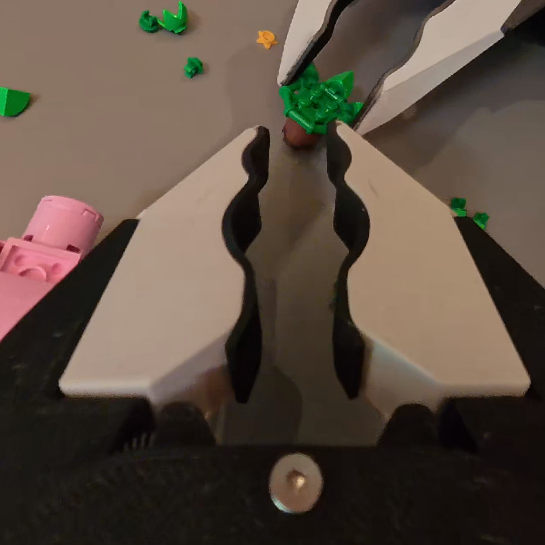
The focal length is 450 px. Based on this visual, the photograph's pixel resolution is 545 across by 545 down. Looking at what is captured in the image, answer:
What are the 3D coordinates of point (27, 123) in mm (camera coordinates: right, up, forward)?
(-87, 54, 160)

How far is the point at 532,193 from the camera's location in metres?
0.217

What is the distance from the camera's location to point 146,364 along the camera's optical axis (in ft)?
0.237

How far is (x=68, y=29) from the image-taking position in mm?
172

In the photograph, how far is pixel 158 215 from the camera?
0.319ft

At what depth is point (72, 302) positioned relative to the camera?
8.2 cm

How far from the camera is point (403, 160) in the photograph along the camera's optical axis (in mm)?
201

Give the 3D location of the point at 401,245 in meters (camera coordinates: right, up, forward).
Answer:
(0.026, 0.006, 0.088)

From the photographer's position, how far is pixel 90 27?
0.574 ft

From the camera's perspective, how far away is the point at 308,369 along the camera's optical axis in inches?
6.56

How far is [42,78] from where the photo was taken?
0.165 meters

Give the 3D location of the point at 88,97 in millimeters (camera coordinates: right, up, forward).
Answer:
(-71, 68, 168)
